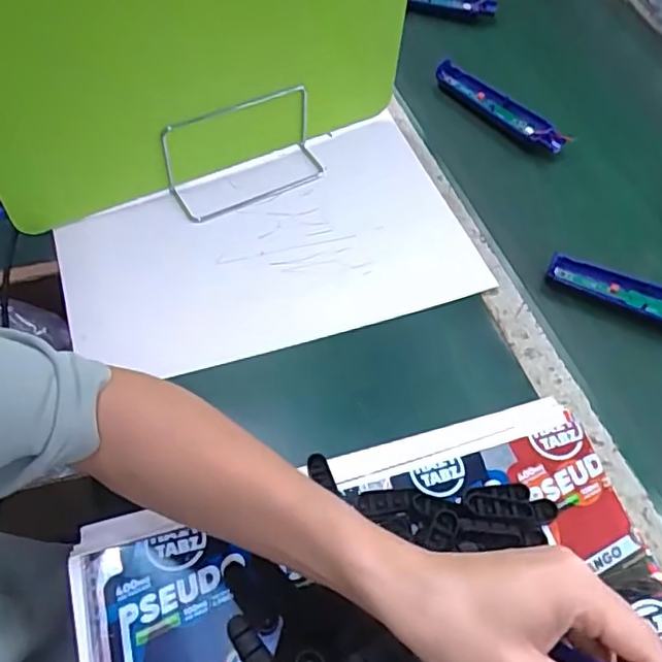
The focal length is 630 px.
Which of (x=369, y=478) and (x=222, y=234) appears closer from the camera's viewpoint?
(x=369, y=478)

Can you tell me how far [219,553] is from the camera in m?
0.423

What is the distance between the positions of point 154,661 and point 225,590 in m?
0.057

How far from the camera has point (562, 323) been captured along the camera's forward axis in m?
0.595

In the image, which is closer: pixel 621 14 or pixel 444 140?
pixel 444 140

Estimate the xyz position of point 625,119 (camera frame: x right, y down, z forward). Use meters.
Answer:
(0.402, -0.289, 0.861)

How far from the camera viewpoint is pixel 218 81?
1.666ft

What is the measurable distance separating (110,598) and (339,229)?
37.3 cm

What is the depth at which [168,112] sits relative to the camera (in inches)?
20.87

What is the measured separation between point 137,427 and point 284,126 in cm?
39.3

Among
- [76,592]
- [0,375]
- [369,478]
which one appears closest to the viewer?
[0,375]

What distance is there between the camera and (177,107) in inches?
20.81

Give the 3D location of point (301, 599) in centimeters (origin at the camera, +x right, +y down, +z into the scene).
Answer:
(-1.9, 17.3, 40.6)

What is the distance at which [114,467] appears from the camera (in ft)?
1.246

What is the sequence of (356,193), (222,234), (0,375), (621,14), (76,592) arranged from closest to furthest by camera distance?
(0,375), (76,592), (222,234), (356,193), (621,14)

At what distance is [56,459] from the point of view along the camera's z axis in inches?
14.79

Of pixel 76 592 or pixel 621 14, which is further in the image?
pixel 621 14

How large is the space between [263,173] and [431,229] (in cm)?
21.8

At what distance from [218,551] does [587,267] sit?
413mm

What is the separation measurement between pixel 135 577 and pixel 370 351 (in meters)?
0.245

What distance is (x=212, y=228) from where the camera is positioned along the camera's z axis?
60.4cm

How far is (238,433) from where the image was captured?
0.375 m

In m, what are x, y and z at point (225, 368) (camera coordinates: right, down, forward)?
(-0.087, 0.031, 0.520)
